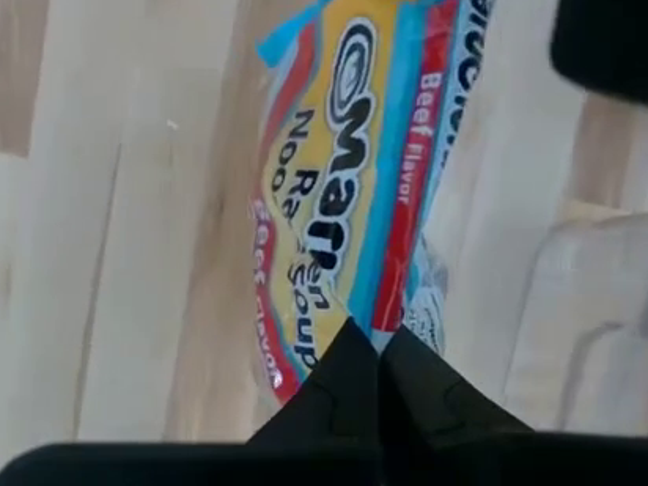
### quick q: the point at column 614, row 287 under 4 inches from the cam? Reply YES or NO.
NO

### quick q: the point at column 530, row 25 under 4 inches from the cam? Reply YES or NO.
NO

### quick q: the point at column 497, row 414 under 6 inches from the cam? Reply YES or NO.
YES

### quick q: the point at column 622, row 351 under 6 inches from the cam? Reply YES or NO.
NO

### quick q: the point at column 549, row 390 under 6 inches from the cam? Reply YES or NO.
NO

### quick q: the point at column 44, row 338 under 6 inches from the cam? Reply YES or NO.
NO

